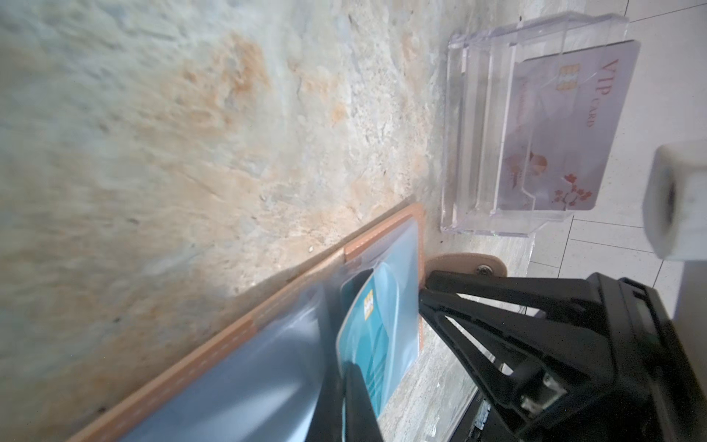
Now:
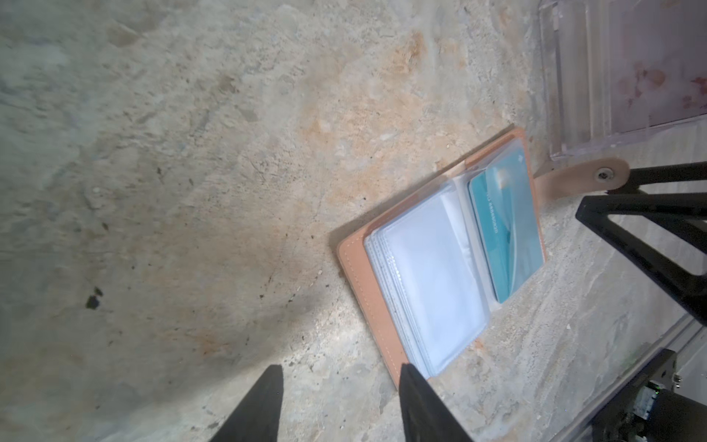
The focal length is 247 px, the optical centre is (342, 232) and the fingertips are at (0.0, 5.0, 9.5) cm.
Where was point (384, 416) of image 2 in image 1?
out of view
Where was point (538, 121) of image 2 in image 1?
[433, 191]
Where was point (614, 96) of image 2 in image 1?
[502, 173]
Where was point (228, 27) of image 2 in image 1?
out of view
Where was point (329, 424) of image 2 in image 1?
out of view
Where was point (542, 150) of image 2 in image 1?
[433, 222]
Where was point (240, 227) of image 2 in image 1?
out of view
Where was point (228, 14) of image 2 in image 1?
out of view
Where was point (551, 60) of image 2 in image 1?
[453, 116]
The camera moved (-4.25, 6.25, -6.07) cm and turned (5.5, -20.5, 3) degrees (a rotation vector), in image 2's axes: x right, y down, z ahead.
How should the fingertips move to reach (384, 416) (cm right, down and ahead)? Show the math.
Match in image 1: out of view, so can't triangulate
Depth by eye: about 14.6 cm
Right of the camera: about 2.5 cm
Down from the camera: about 10.2 cm
Offset = (right, down, depth) - fingertips = (2.5, 10.2, 14.6) - (0.0, 5.0, 9.5) = (2.5, 5.2, 5.1) cm
If I closed now, would that point be between the fingertips? no
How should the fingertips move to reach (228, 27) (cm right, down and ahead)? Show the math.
Match in image 1: out of view, so can't triangulate
Depth by eye: about 9.7 cm
Right of the camera: about -4.5 cm
Down from the camera: about -7.6 cm
Offset = (right, down, depth) - fingertips = (-4.5, -7.6, 9.7) - (0.0, 5.0, 9.5) = (-4.5, -12.6, 0.2) cm
If I closed now, would that point be between the fingertips? no
